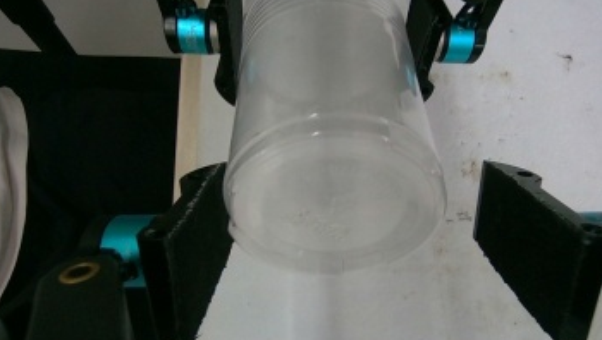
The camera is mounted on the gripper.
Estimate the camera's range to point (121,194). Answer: about 14.7 in
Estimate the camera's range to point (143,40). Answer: about 36.9 in
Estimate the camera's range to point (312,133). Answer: about 3.6 in
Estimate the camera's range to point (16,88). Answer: about 18.3 in
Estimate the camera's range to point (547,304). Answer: about 3.1 in
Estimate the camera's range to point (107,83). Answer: about 18.6 in
